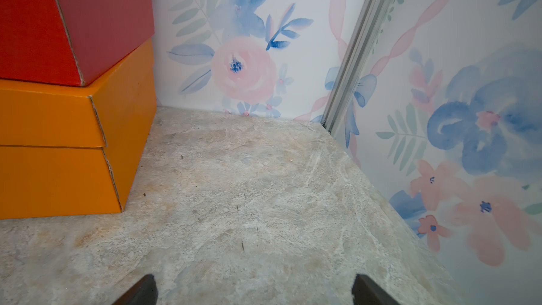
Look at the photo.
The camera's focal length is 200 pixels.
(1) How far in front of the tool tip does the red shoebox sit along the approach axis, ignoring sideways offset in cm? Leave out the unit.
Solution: 8.4
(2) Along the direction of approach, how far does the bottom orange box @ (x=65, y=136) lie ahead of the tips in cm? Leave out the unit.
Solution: 8.4
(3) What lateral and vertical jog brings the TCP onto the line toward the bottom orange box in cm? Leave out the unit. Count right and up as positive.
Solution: -14.9, +4.1
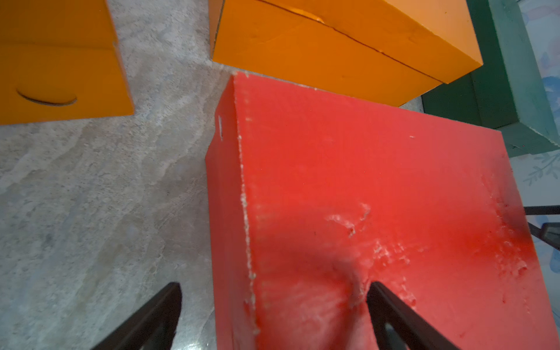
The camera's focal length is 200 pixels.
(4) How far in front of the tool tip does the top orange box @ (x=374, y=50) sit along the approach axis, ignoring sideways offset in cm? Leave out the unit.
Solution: 19.6
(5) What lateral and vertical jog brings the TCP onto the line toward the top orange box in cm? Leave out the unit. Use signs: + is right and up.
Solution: +11.1, +10.9
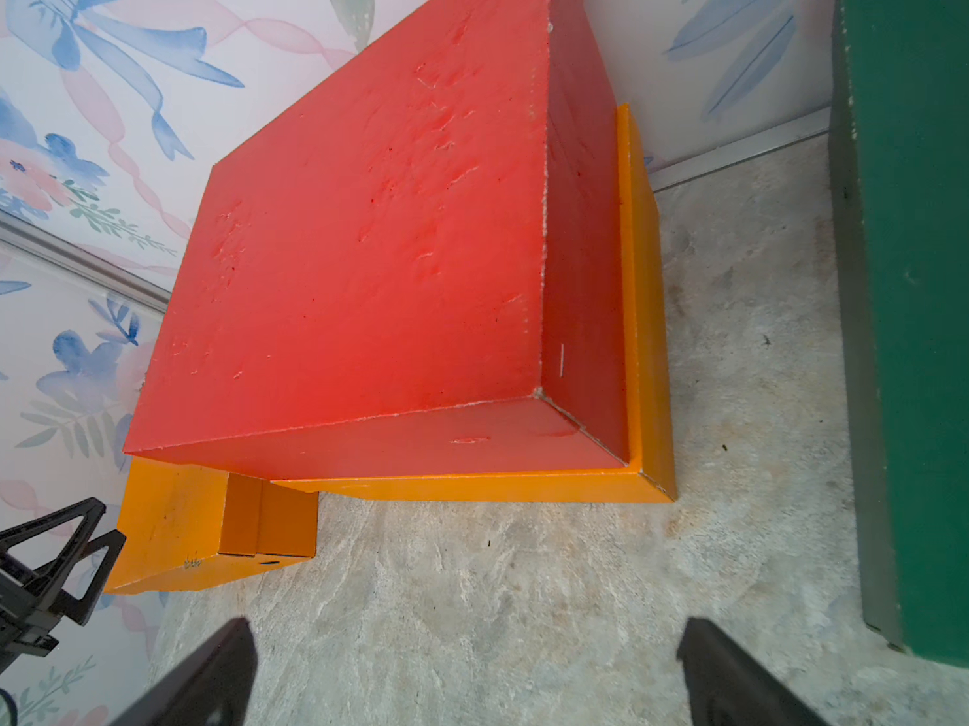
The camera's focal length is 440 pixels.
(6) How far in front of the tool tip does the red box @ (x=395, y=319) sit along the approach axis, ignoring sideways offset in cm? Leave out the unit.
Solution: 12.7
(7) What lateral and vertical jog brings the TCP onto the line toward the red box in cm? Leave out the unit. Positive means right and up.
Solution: -3.9, +2.7
